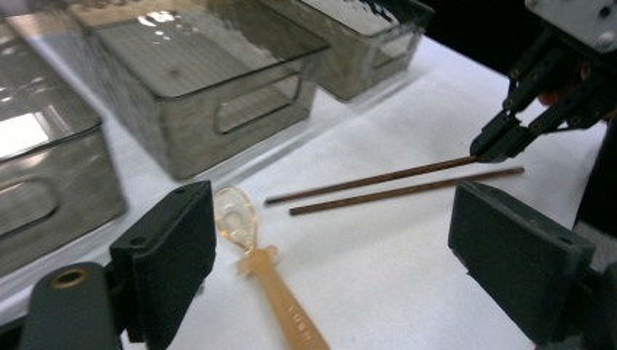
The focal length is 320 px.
How far off is the amber translucent plastic spoon at (251, 253) from whoever took this picture? 20 centimetres
How much distance lies between the amber translucent plastic spoon at (251, 253) and pixel (28, 231), point to point? 12 centimetres
Give me the direct distance from pixel (508, 258) to pixel (335, 99). 29 centimetres
Estimate depth: pixel (328, 60). 33 centimetres
distance from pixel (184, 219) to pixel (328, 60)? 29 centimetres
